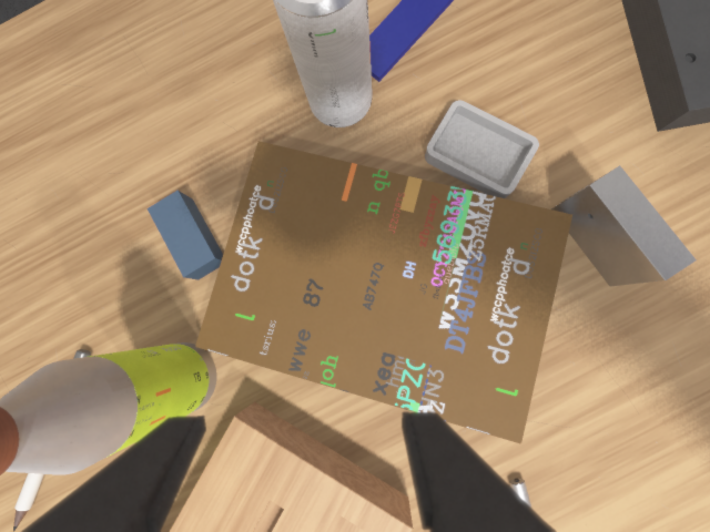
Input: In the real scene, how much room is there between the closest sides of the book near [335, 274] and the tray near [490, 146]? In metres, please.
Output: about 0.006 m
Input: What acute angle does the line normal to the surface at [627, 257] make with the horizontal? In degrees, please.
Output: about 0 deg
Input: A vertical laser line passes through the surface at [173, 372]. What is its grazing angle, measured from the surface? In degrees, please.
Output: about 0 deg
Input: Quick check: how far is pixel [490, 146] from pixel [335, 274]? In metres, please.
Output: about 0.161 m
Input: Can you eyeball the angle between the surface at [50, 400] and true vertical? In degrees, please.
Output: about 23 deg
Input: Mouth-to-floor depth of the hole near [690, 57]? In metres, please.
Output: about 0.003 m
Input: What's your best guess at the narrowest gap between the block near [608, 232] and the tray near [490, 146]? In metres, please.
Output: about 0.034 m
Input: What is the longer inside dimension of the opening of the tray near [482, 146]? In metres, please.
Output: about 0.065 m
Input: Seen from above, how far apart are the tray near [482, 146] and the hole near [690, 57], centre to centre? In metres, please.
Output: about 0.154 m
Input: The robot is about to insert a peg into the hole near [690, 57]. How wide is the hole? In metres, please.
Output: about 0.007 m
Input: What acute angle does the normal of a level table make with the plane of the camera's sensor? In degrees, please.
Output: about 82 deg
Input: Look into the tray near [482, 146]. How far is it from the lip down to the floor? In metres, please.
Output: about 0.013 m
